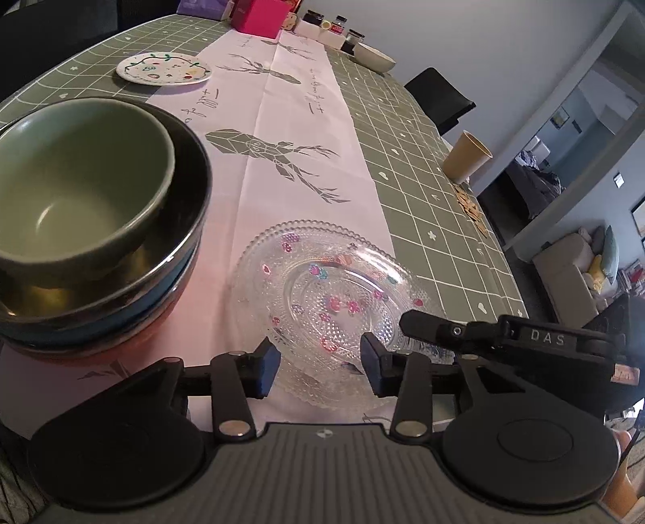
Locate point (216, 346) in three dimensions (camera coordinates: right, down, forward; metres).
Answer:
(-0.063, 0.045, 0.166)

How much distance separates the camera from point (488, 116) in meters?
1.18

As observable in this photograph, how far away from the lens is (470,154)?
464 millimetres

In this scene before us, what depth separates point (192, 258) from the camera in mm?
113

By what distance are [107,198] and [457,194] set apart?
501 mm

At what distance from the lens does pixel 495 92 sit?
42.02 inches

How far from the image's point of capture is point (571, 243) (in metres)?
1.89

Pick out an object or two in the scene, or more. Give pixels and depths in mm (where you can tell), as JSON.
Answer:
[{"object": "white runner", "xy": [282, 161], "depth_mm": 300}, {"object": "cream bowl", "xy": [374, 57], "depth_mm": 769}, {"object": "painted plate", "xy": [164, 69], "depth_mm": 316}, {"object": "stacked glass plates", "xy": [335, 290]}]

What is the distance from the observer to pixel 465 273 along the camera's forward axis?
33.6cm

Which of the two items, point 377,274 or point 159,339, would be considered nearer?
point 159,339

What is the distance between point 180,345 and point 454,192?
480mm

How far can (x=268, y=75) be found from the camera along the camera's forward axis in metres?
0.44

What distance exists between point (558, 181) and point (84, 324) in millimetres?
4509

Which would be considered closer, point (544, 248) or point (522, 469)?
point (522, 469)

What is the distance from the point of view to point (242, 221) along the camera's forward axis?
9.06 inches

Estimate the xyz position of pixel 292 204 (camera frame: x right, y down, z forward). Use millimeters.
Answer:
(-28, -58, 267)

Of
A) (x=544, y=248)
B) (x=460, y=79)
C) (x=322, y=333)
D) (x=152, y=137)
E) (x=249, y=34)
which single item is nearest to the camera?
(x=152, y=137)

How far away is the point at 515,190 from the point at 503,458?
155.09 inches
